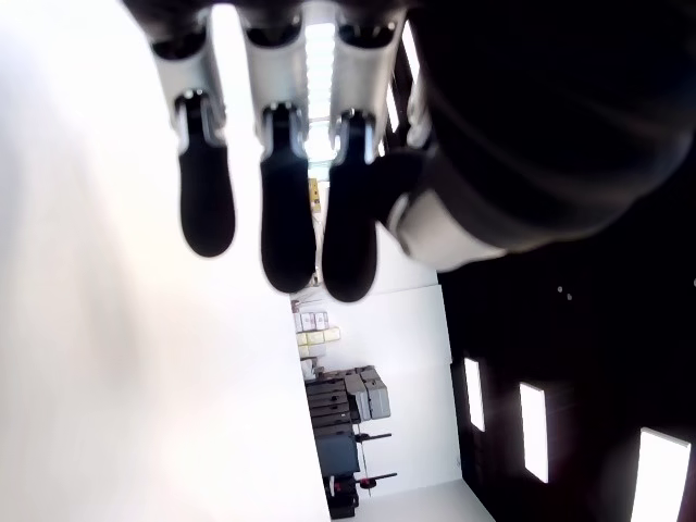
Of pixel (x=389, y=500) and pixel (x=44, y=394), which has the smaller depth? pixel (x=44, y=394)
Which is farther out, pixel (x=388, y=291) or pixel (x=546, y=390)? pixel (x=388, y=291)
does pixel (x=618, y=488) sit closer to the lens than pixel (x=555, y=433) does Yes
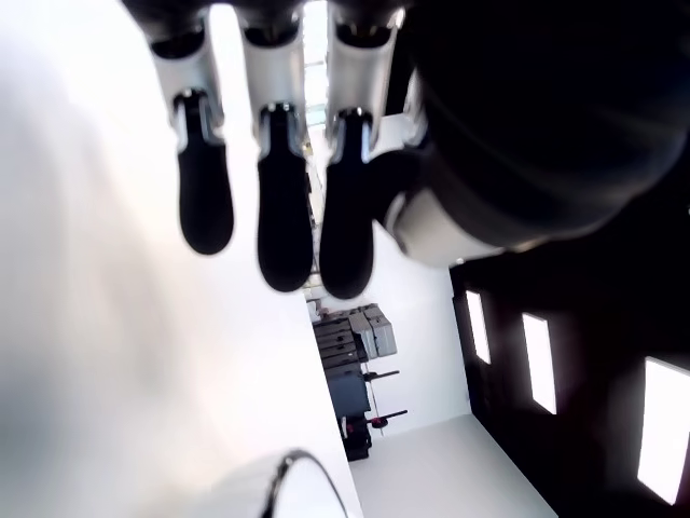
Of pixel (x=364, y=472) and pixel (x=72, y=119), which has the smaller depth? pixel (x=72, y=119)
Which is farther out, pixel (x=348, y=394) or pixel (x=70, y=401)? pixel (x=348, y=394)
does pixel (x=482, y=458) sit closer to the lens than pixel (x=384, y=368) does Yes
